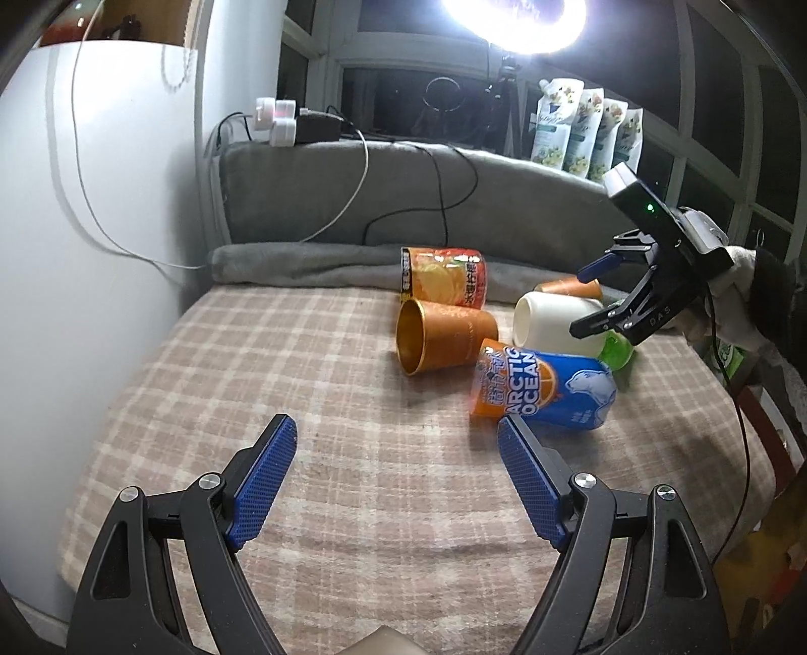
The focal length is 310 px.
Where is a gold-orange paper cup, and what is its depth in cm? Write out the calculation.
Location: (435, 335)
Opposite edges: (441, 367), (451, 306)
Span in pixels = sqrt((451 - 441)^2 + (367 - 306)^2) = 62 px
Real span: about 5.6 cm
Distance = focal length * real span / span in pixels = 310 * 5.6 / 62 = 28.0 cm
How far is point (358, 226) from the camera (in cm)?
42.7
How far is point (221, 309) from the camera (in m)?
0.360
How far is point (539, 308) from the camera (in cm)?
29.9
